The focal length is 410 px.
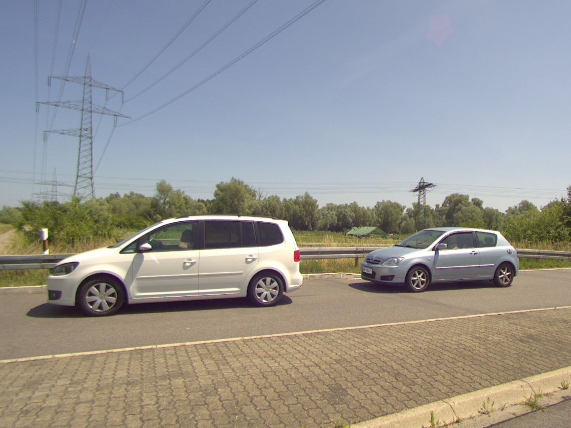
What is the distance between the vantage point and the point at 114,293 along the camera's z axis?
22.5 feet

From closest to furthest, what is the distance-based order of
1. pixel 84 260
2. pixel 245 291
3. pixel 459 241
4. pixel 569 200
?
pixel 84 260, pixel 245 291, pixel 459 241, pixel 569 200

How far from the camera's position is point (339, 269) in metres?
11.5

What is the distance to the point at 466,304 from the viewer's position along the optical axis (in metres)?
7.41

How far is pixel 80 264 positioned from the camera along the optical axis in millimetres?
6770

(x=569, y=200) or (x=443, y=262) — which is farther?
(x=569, y=200)

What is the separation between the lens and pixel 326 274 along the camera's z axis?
1132cm

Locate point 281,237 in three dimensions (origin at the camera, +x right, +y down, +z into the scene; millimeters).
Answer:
(-58, 423, 7730)

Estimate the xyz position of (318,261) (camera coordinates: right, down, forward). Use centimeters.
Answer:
(100, 135, 1196)

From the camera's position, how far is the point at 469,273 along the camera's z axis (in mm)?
9544

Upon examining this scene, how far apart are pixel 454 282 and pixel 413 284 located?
5.57 ft

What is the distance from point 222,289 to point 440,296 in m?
4.39

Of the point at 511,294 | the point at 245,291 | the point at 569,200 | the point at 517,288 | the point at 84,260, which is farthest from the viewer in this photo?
the point at 569,200

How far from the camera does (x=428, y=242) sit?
30.6 ft

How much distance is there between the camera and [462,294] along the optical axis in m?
8.32

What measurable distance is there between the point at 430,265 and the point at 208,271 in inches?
198

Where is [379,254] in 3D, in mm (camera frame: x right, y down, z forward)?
(2202, 915, 9431)

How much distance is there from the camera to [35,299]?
8.02 metres

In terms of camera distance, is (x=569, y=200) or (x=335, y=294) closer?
(x=335, y=294)

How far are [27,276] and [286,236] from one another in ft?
19.4

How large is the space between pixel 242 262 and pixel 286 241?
91 cm

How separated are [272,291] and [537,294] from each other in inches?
227

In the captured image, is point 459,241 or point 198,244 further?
point 459,241
